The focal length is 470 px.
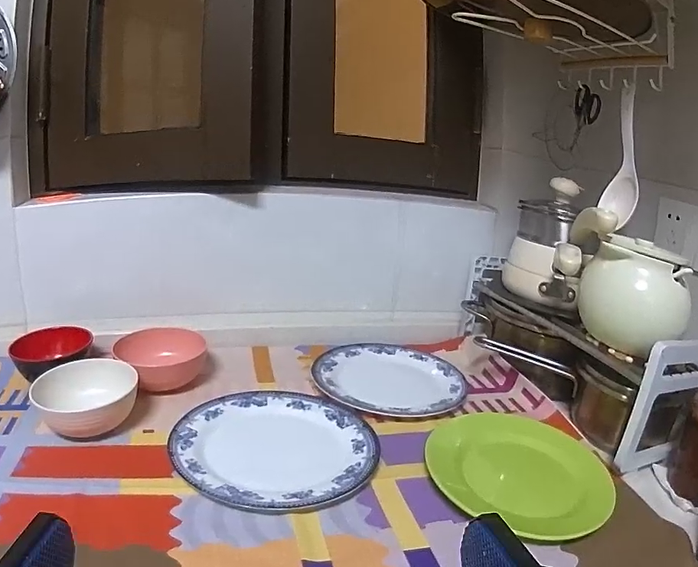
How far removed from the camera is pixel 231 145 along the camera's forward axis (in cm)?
60.3

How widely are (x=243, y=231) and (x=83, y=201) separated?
0.780 ft

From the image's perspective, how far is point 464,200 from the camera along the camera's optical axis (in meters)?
0.83

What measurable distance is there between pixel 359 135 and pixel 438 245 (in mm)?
221

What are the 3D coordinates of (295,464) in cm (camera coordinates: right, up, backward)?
(-5.1, -17.9, -44.3)

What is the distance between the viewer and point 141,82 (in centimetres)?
63.0

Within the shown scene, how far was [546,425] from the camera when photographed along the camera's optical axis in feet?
1.75

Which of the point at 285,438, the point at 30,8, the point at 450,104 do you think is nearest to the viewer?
the point at 285,438

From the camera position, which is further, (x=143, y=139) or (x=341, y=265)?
(x=341, y=265)

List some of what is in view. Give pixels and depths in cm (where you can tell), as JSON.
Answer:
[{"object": "white bowl", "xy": [83, 395]}, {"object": "pink bowl", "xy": [159, 356]}, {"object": "green plate", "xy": [520, 476], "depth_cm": 45.4}, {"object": "red-and-black bowl", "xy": [51, 350]}, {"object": "pale kettle", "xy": [634, 293], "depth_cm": 46.4}]

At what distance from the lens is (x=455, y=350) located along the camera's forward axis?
2.535 ft

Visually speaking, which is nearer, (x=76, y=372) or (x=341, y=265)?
(x=76, y=372)

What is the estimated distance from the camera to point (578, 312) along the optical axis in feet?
2.03

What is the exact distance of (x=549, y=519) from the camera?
0.38 metres

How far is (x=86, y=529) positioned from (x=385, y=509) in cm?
26.8

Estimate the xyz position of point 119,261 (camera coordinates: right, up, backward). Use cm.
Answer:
(-32.8, 4.2, -62.6)

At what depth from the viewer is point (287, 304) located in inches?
28.45

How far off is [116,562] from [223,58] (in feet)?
1.96
